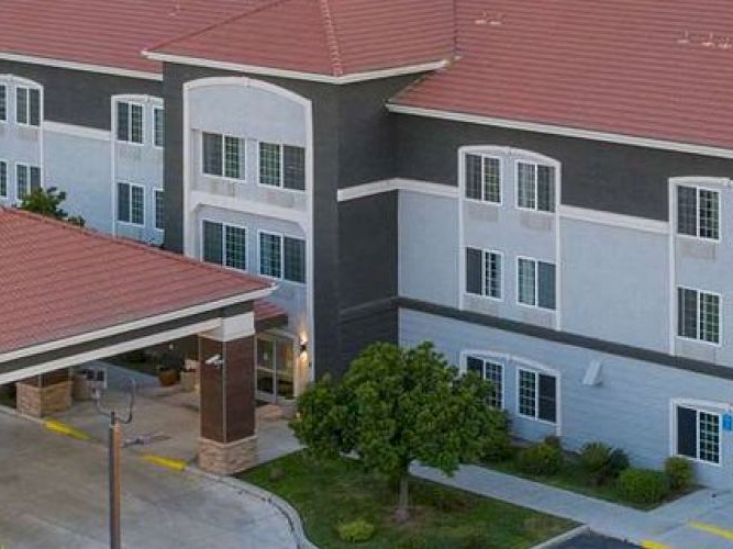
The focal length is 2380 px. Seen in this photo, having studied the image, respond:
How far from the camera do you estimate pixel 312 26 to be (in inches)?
2345

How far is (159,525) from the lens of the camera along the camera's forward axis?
52371mm

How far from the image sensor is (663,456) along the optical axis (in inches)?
2146

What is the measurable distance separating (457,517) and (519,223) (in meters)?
8.69

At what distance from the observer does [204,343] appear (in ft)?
184

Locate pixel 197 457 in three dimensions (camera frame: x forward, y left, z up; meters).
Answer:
(57.70, 4.01, -4.37)

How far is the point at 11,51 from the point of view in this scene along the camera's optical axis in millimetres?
71307

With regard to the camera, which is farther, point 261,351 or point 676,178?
point 261,351

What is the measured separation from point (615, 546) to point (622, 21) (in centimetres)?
1442

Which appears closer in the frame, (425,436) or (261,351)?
(425,436)

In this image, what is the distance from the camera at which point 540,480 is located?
180 ft

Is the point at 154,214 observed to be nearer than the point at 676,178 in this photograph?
No

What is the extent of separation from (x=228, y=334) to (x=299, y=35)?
840 centimetres

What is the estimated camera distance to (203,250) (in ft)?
210

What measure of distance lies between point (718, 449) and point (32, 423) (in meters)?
18.2

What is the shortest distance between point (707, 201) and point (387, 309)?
10.7 metres

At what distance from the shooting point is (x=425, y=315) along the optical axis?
197 feet

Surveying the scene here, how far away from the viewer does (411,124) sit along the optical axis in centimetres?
5937

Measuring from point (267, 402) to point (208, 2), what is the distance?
12586 mm

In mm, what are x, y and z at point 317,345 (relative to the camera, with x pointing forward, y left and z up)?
(59513, 1209, -1755)

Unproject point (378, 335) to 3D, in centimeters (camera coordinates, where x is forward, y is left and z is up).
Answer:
(6050, -31, -154)
